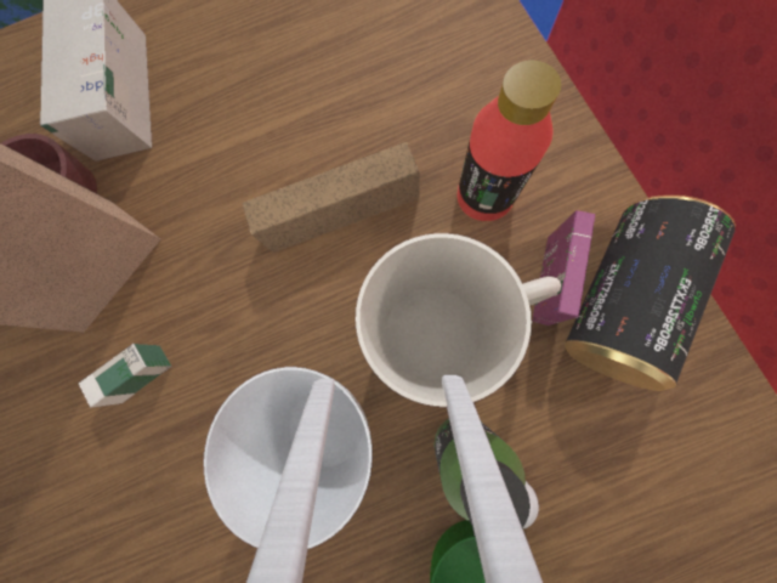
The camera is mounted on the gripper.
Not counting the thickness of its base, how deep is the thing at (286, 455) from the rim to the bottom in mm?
84 millimetres
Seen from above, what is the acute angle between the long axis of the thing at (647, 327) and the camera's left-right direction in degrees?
62°
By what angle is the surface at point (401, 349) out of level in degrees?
0°
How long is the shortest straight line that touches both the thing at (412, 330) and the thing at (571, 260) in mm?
8 millimetres
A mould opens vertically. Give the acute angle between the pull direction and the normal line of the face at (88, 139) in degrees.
90°
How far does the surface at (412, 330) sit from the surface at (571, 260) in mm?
126 millimetres
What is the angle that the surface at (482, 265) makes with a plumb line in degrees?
1°
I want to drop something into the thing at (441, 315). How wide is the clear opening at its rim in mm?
85 millimetres
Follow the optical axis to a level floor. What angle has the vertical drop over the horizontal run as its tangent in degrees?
77°
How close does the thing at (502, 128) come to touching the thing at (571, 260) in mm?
39 millimetres
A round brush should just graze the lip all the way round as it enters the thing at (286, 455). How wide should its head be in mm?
91 millimetres
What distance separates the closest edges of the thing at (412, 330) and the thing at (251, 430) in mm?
21 millimetres
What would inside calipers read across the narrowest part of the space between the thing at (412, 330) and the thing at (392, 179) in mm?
73 millimetres
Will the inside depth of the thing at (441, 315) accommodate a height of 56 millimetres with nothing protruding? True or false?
True
